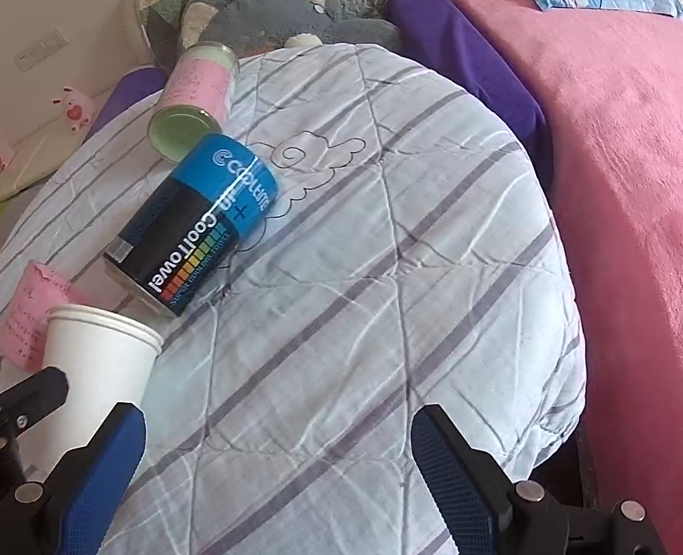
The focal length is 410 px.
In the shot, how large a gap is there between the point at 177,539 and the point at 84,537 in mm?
131

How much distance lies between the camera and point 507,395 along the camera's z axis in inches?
6.95

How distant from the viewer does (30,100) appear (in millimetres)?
1116

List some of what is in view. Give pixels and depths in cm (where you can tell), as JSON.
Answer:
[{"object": "cup", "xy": [99, 373], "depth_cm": 17.8}, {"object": "pink bed", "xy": [681, 247]}]

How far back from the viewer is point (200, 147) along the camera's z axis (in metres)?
0.23

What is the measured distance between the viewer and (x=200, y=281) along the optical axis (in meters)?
0.23

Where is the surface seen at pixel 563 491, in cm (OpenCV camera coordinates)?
(37.3, 32.7, 51.9)

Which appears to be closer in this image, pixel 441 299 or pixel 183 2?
pixel 441 299

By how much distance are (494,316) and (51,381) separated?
20.5cm

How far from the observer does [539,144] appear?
507 mm

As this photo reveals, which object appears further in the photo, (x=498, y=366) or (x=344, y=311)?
(x=344, y=311)

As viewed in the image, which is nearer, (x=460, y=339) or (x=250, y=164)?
(x=460, y=339)

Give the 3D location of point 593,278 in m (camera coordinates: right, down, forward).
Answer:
(0.321, -0.005, 0.446)

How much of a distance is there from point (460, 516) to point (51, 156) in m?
1.43

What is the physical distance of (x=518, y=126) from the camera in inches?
19.53

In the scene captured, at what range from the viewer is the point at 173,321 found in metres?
0.24

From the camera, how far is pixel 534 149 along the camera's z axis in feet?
1.67

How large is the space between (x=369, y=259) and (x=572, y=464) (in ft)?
1.87
